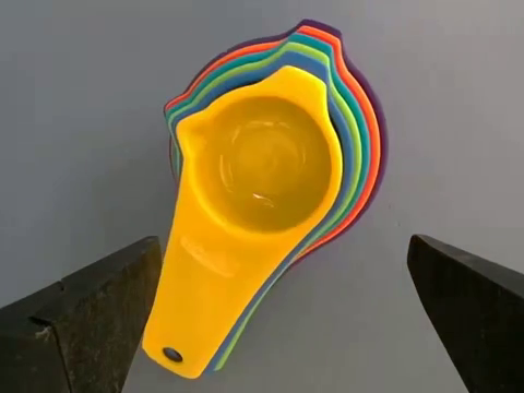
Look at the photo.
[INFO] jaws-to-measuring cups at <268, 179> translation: left 8 millimetres, up 20 millimetres and forward 17 millimetres
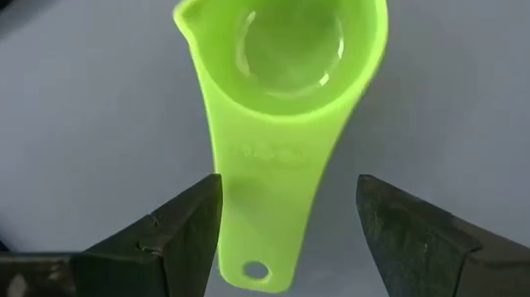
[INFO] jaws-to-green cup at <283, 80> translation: left 1 millimetre, up 31 millimetres and forward 33 millimetres
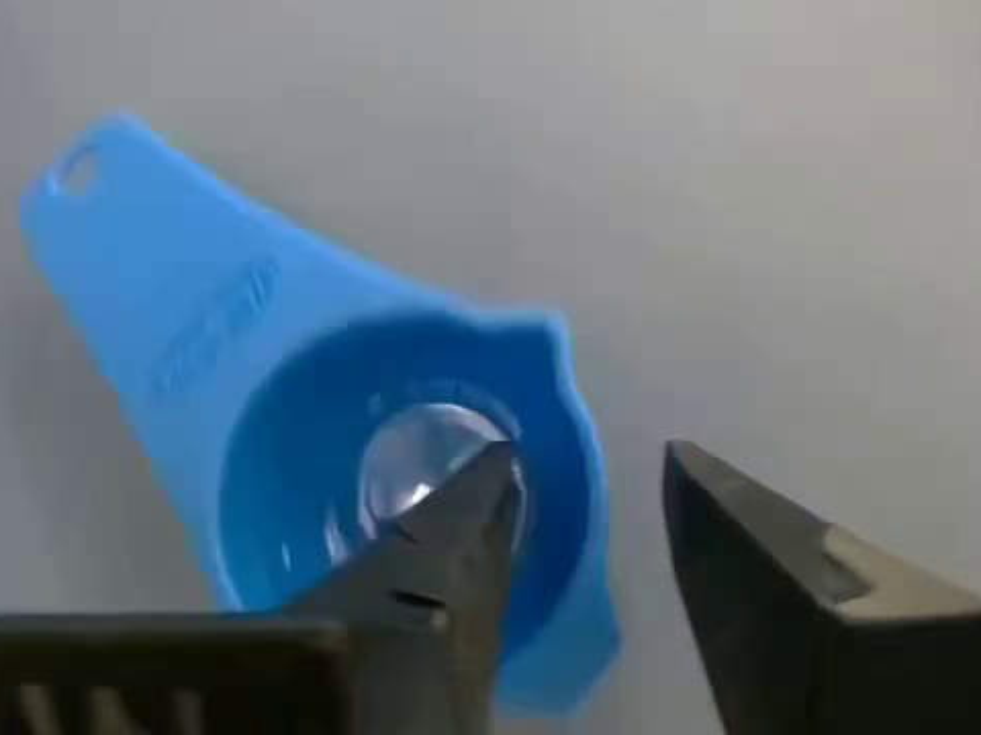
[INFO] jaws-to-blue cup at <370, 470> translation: left 37 millimetres, up 5 millimetres and back 4 millimetres
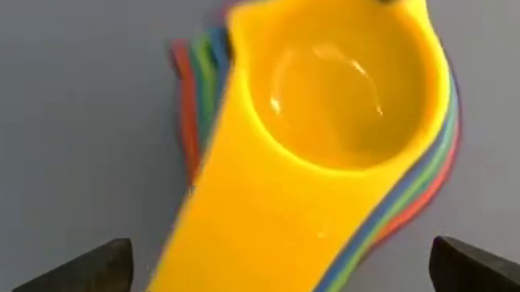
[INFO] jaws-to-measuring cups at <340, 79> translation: right 12 millimetres, up 44 millimetres and forward 18 millimetres
